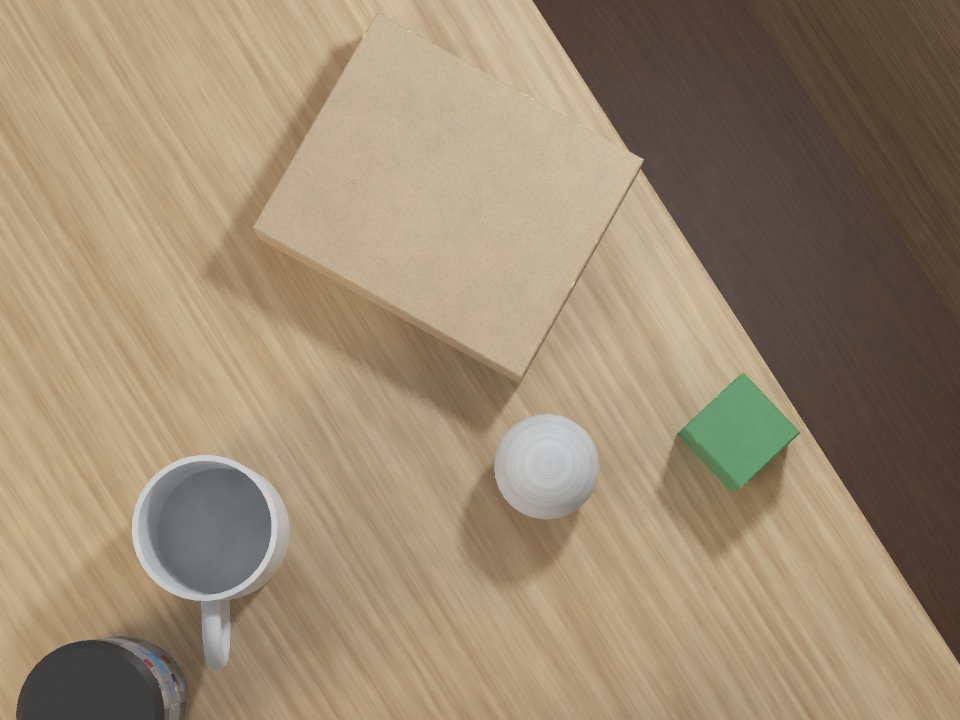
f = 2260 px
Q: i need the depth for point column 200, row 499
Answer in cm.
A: 124 centimeters
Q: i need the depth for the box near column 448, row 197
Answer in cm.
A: 122 centimeters
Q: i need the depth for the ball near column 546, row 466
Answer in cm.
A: 119 centimeters
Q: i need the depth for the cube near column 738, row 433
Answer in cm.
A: 121 centimeters
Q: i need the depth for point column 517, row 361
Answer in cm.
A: 121 centimeters
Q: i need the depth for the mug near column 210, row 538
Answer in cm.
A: 124 centimeters
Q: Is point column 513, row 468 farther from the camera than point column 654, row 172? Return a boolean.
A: false
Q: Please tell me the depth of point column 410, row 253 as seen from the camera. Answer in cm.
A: 122 centimeters
